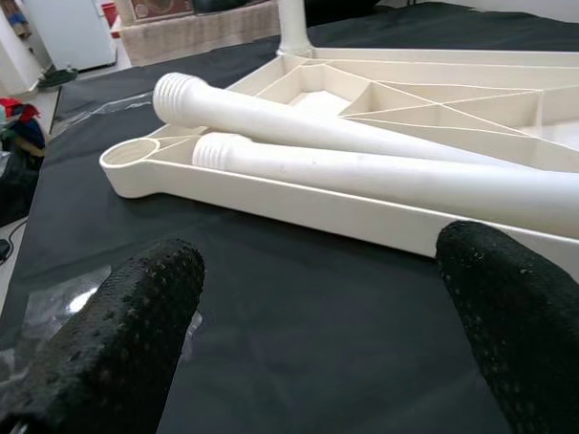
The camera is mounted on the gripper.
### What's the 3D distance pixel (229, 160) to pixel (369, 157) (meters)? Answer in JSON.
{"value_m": 0.105}

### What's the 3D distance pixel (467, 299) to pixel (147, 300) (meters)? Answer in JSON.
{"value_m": 0.067}

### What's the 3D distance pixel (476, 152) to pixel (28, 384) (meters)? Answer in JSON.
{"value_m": 0.284}

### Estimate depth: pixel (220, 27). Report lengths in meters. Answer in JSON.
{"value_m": 1.113}

